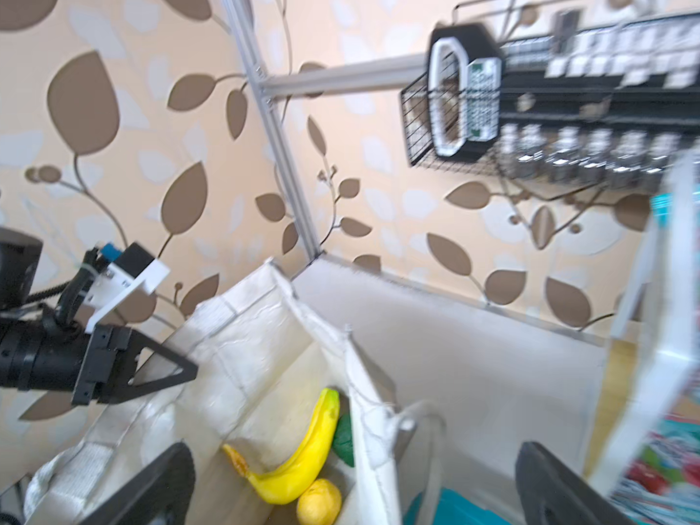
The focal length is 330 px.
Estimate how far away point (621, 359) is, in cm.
33.9
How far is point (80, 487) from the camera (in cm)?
26.8
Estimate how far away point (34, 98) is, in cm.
49.2
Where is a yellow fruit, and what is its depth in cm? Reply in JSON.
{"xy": [320, 502], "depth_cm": 40.3}
